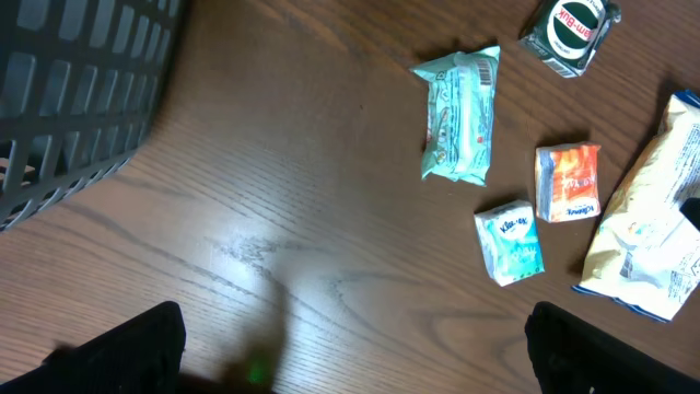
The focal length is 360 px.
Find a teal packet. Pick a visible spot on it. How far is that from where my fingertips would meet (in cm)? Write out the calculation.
Where the fingertips would meet: at (349, 323), depth ≈ 9.5 cm
Teal packet: at (461, 74), depth ≈ 30.0 cm
Ahead = object depth - fingertip depth = 30.0 - 9.5 = 20.5 cm
Right of the fingertips ≈ 9.2 cm
Down from the fingertips ≈ -13.8 cm
Total distance = √(ahead² + right² + down²) = √(20.5² + 9.2² + (-13.8)²) = 26.4 cm
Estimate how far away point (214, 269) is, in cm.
35.8
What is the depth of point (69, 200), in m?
0.332
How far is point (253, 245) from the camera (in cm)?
35.5
